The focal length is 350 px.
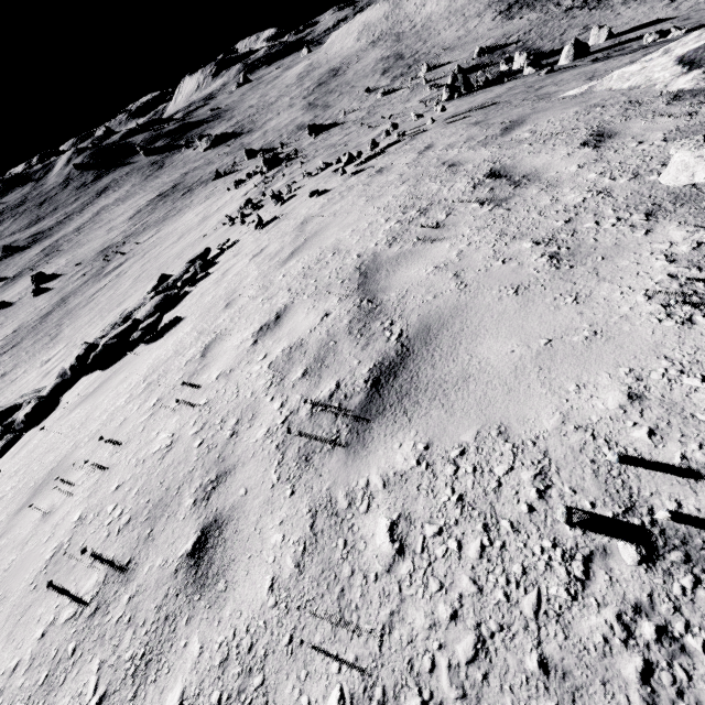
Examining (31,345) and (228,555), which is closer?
(228,555)

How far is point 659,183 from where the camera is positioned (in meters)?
2.67

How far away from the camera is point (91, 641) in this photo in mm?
1804

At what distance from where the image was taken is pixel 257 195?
23.6 m

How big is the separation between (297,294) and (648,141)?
3755 mm

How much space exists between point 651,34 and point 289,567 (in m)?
14.1

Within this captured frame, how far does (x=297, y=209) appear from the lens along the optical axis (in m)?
9.12

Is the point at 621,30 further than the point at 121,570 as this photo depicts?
Yes

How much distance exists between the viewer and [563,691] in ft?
3.19

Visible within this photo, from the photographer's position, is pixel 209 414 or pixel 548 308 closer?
pixel 548 308

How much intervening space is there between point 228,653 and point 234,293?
5174 mm

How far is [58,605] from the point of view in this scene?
211 centimetres

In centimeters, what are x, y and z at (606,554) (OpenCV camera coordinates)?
(83, 66, 115)

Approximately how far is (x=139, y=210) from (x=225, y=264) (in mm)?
53541

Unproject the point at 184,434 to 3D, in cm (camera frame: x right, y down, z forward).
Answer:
(-139, 68, 292)

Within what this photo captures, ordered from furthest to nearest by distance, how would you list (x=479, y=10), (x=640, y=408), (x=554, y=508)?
(x=479, y=10)
(x=640, y=408)
(x=554, y=508)

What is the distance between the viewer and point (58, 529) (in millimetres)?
2768

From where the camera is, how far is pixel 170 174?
66.6 metres

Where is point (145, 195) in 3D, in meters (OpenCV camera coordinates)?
(-34.33, -26.09, 58.59)

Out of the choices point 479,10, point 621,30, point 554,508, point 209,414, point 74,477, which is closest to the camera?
point 554,508

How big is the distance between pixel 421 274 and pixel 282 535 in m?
2.31

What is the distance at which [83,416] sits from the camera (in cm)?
507

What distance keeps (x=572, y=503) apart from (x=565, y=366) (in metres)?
0.71
